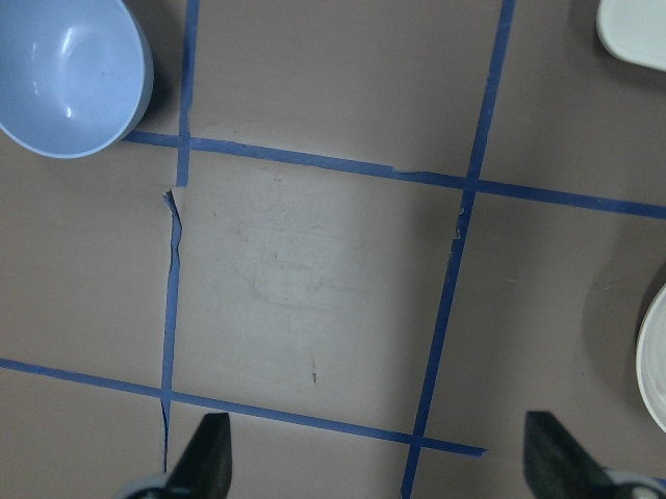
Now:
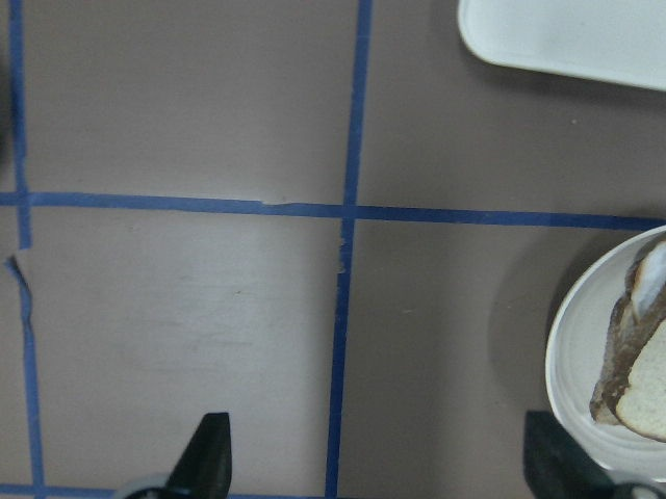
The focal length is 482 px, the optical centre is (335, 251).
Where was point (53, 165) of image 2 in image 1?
[217, 117]
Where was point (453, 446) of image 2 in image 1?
[533, 406]
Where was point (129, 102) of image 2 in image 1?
[290, 67]
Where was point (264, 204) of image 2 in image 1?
[395, 169]
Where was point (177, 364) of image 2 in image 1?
[298, 302]
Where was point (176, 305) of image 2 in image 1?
[305, 250]
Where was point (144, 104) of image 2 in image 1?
[302, 70]
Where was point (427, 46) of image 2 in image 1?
[566, 39]
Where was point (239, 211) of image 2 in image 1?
[373, 173]
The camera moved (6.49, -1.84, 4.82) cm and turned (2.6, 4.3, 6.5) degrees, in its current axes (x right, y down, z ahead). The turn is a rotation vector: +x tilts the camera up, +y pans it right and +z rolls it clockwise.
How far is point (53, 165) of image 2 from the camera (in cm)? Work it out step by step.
Same point in image 1: (217, 117)
Lens distortion: small
Without the rotation = (217, 117) rotated by (-2.6, -4.3, -6.5) degrees = (166, 154)
Parallax in x = 166 - 53 = 113 px
Pixels from centre = 166 - 335 = -169 px
Depth = (focal length * move right - pixels from centre * move ahead) / parallax = (482 * 6.49 - (-169) * 4.82) / 113 = (3128.18 - (-814.58)) / 113 = 3942.76 / 113 = 34.9 cm
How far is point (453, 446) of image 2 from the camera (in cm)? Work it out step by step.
Same point in image 1: (533, 406)
Lens distortion: small
Without the rotation = (533, 406) rotated by (-2.6, -4.3, -6.5) degrees = (512, 404)
Parallax in x = 512 - 453 = 59 px
Pixels from centre = 512 - 335 = 177 px
Depth = (focal length * move right - pixels from centre * move ahead) / parallax = (482 * 6.49 - 177 * 4.82) / 59 = (3128.18 - 853.14) / 59 = 2275.04 / 59 = 38.6 cm
